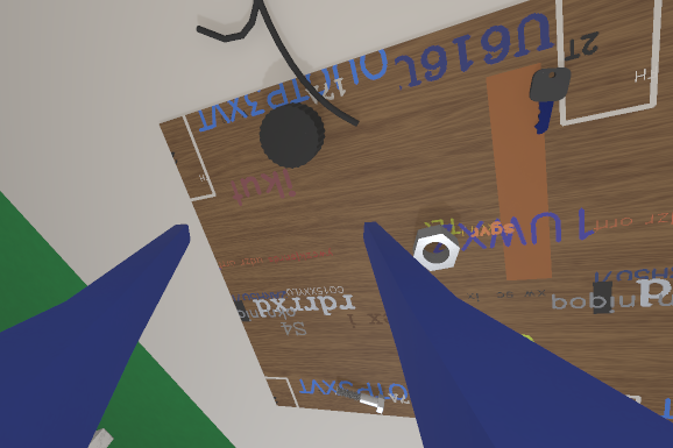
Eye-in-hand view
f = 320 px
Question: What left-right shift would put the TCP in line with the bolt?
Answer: 3.2 inches right

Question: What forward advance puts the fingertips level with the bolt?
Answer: 5.4 inches

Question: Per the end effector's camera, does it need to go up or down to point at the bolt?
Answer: Down

